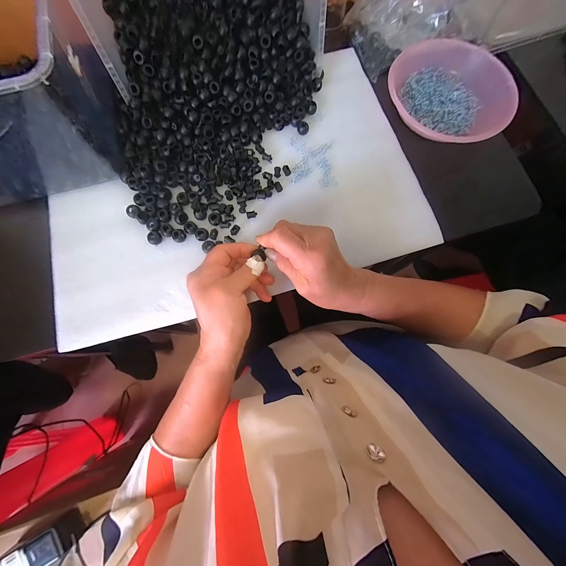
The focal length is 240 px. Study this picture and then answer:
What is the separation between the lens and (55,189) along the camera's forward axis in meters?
0.33

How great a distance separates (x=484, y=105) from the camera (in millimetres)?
381

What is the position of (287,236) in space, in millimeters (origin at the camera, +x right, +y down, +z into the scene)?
(4, -47, 239)

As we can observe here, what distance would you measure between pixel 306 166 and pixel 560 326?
34.1 cm

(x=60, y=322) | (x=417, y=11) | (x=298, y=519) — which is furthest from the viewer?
(x=417, y=11)

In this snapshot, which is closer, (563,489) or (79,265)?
(563,489)

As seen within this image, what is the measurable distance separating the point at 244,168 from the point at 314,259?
201mm

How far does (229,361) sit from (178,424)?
86 mm

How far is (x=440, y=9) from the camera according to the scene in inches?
15.71

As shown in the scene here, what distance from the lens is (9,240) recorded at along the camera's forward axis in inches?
13.51

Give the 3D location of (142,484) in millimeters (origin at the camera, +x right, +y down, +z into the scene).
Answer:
(-147, 210, 250)

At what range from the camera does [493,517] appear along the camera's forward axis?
12.7 centimetres

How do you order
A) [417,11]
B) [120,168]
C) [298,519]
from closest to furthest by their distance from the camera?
1. [298,519]
2. [120,168]
3. [417,11]

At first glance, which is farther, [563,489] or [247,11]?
[247,11]

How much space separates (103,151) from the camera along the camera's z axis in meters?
0.32

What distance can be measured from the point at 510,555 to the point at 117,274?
1.320ft

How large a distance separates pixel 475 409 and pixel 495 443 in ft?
0.08

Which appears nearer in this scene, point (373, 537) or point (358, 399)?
point (373, 537)

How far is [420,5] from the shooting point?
0.38 m

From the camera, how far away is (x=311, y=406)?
8.41 inches

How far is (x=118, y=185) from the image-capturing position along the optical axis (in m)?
0.33

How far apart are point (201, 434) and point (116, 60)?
48.3cm

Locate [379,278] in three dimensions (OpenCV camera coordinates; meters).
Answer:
(0.112, -0.006, 0.279)
